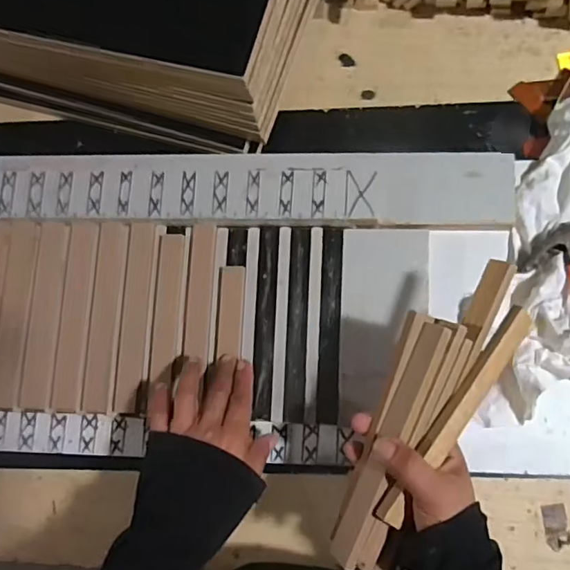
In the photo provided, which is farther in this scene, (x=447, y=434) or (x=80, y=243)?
(x=80, y=243)

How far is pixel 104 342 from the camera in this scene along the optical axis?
19.88 inches

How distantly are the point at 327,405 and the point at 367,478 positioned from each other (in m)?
0.107

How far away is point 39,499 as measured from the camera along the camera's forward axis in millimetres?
521

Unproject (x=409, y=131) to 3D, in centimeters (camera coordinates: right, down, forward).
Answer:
(13.3, -16.2, 54.5)

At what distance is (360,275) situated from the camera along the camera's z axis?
1.576 feet

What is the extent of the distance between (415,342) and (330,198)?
0.176 meters

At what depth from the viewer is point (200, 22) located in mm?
538

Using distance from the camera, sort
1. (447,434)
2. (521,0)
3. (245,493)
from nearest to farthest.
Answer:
(447,434) < (245,493) < (521,0)

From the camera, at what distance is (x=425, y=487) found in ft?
1.086

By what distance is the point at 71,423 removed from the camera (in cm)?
51.1

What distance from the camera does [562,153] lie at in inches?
18.83

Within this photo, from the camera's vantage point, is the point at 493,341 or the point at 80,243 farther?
the point at 80,243

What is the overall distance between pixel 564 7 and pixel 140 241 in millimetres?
487

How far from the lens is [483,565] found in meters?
0.323

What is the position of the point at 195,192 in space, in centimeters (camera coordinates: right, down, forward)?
(-8.4, -8.7, 50.7)

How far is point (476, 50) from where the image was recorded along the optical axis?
55.4cm

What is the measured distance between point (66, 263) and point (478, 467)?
43.5cm

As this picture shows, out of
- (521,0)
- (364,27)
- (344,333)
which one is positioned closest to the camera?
(344,333)

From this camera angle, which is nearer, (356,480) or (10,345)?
(356,480)

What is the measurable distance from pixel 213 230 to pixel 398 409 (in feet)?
0.827

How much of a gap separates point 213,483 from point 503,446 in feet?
0.834

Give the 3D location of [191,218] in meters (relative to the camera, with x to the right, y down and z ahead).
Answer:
(-0.088, -0.062, 0.507)
